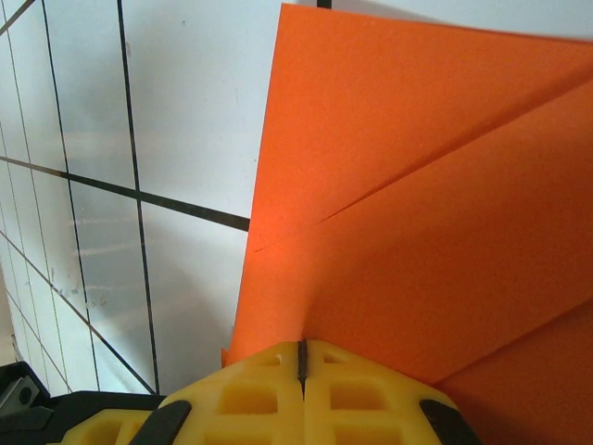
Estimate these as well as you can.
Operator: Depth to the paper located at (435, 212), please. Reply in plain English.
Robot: Its depth is about 6.4 centimeters.
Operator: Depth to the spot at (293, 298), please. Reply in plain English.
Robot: Its depth is about 9.3 centimeters.
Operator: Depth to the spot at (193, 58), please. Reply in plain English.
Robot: Its depth is about 10.9 centimeters.
